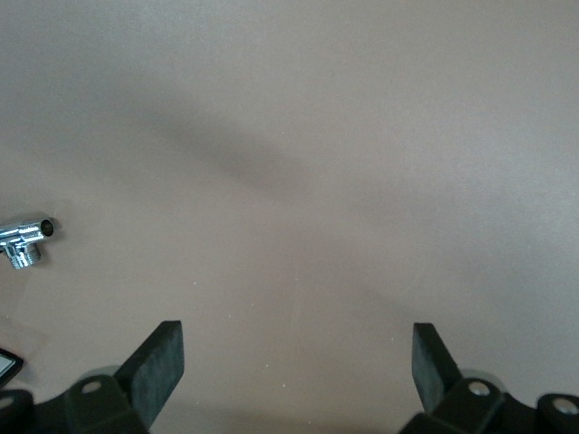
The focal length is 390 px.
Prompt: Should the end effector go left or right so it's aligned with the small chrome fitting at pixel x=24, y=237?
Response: That's left.

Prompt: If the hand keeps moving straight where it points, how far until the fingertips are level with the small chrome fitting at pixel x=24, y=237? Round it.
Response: 0.15 meters in the pointing direction.

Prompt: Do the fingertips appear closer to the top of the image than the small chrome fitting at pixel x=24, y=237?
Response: No.

